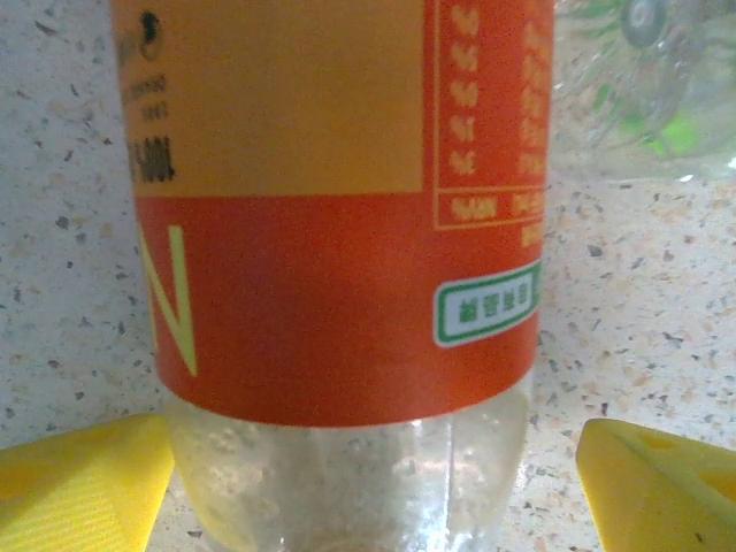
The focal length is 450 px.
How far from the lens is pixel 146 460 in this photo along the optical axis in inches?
3.31

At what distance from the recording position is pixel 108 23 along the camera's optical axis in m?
0.088

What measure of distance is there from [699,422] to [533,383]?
0.174ft

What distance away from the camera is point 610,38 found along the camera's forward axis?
104 mm

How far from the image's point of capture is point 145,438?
0.275 feet

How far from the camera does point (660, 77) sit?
108mm

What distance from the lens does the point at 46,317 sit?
9.3 cm

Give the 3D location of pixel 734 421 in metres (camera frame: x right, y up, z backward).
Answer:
(0.103, -0.041, -0.125)

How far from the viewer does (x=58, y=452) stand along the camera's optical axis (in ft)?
0.238

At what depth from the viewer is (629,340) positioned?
11.6 cm

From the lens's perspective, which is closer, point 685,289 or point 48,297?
point 48,297

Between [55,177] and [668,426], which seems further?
[668,426]

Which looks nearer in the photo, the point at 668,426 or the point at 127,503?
the point at 127,503

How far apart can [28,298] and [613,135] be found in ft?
0.448

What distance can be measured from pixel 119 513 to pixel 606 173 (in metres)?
0.125

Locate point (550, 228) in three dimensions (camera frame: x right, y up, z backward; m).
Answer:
(0.044, 0.011, -0.108)

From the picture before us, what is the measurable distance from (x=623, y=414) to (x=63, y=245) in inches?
5.54

